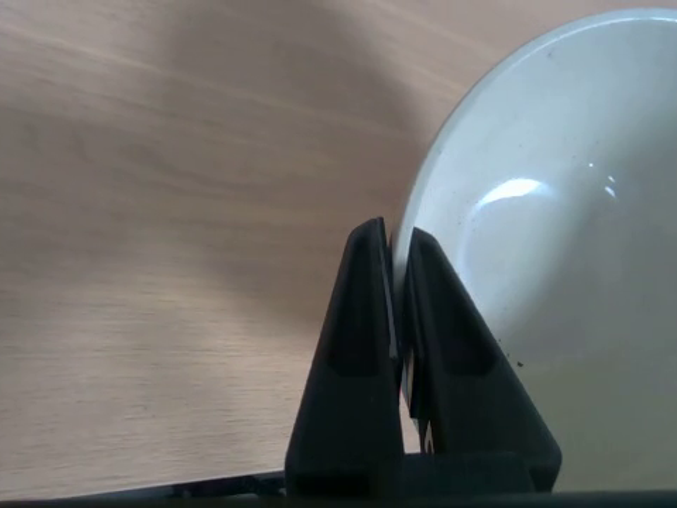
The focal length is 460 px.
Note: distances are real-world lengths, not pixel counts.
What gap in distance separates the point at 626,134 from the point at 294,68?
0.408 feet

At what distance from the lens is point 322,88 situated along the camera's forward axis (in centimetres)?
18.9

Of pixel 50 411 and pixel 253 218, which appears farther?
pixel 253 218

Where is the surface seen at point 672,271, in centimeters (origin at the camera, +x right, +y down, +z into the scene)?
(12.3, 0.6, 16.3)

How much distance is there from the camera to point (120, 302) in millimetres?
131

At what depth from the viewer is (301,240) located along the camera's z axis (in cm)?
16.6

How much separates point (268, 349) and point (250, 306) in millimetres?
15

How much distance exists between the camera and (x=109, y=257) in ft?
0.44

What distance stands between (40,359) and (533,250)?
15.8 centimetres

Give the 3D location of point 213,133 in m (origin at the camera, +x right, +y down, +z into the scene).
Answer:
(-0.043, -0.041, 0.160)

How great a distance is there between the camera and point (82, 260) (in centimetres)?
13.0

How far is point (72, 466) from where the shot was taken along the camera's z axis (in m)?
0.12

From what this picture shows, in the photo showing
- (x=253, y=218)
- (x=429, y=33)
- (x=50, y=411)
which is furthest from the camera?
(x=429, y=33)

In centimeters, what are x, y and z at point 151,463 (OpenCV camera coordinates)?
(-5.0, 5.7, 12.5)

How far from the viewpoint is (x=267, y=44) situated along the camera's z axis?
181 millimetres

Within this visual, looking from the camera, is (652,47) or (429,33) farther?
(429,33)

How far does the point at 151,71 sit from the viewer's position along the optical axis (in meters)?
0.15

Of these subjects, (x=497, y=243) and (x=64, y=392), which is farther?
(x=497, y=243)

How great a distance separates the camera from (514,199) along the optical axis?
162 millimetres

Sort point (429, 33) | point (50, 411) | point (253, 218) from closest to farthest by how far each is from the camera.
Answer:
1. point (50, 411)
2. point (253, 218)
3. point (429, 33)

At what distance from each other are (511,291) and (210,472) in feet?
0.38

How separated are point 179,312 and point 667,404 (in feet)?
0.56

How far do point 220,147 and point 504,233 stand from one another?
10.4 centimetres
